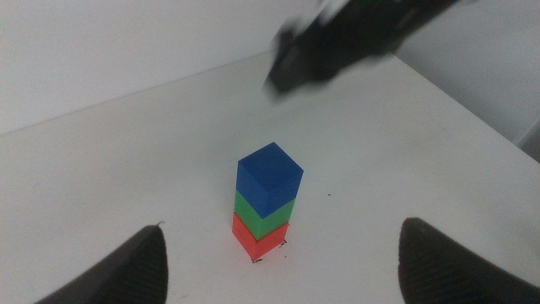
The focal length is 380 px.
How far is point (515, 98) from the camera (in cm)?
78.5
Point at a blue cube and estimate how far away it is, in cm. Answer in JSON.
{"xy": [268, 176], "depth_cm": 39.4}
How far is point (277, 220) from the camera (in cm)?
44.9
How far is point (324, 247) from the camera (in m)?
0.518
